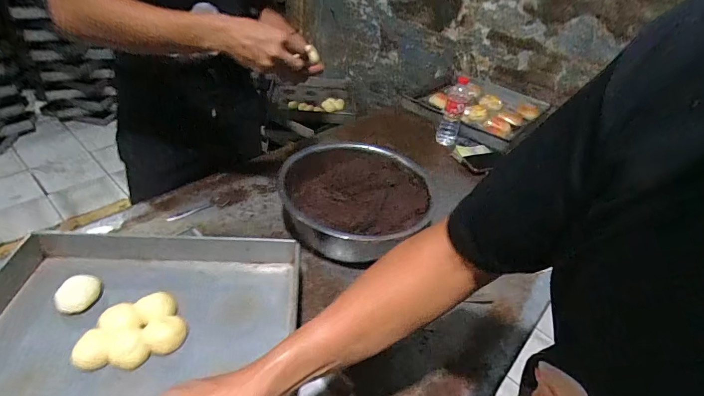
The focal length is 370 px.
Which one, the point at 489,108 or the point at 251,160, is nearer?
the point at 251,160

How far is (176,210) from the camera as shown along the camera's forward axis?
2.873ft

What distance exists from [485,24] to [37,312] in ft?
5.523

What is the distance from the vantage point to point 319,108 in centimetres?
206.1

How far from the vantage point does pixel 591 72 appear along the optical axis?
4.486 feet

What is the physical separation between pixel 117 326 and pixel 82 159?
92.19 inches

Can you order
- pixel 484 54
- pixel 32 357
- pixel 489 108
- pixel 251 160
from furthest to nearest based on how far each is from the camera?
pixel 484 54 > pixel 489 108 > pixel 251 160 > pixel 32 357

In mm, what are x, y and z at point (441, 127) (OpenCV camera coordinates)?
(297, -233, 1235)

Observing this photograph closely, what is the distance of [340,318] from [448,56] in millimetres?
1830

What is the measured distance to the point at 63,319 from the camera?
56.4cm

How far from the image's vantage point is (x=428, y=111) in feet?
4.701

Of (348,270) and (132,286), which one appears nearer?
(132,286)

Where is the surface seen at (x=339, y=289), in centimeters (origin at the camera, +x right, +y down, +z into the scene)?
(-2.4, 18.1, 73.8)

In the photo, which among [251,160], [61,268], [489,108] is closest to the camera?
[61,268]

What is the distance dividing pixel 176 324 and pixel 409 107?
3.776ft

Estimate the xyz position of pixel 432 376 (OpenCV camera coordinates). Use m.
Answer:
(0.135, 0.301, 0.626)

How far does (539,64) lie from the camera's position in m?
1.583

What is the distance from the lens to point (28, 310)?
1.852 ft

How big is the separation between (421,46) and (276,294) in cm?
171.2

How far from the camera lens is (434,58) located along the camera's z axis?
6.787ft

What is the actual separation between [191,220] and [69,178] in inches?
73.96

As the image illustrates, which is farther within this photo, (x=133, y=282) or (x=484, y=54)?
(x=484, y=54)

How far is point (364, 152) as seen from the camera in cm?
93.4
